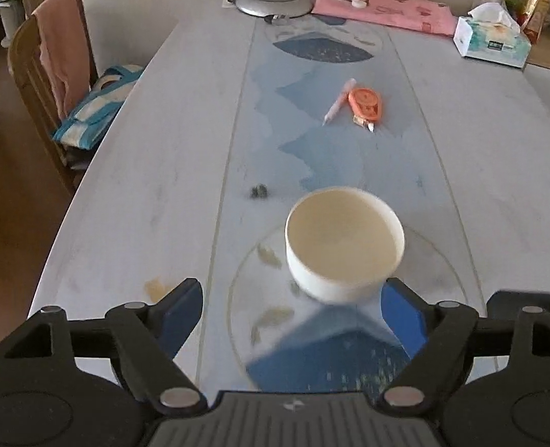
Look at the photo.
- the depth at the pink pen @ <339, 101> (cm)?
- It's about 56.5 centimeters away.
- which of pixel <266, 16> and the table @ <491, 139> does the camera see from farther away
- Looks like pixel <266, 16>.
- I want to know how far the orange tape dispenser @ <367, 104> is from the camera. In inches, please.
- It's about 22.0 inches away.
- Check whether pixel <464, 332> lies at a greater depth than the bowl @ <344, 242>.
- no
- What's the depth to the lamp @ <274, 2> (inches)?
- Its depth is about 30.5 inches.
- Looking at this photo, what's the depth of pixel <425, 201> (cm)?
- Roughly 46.2 centimeters.
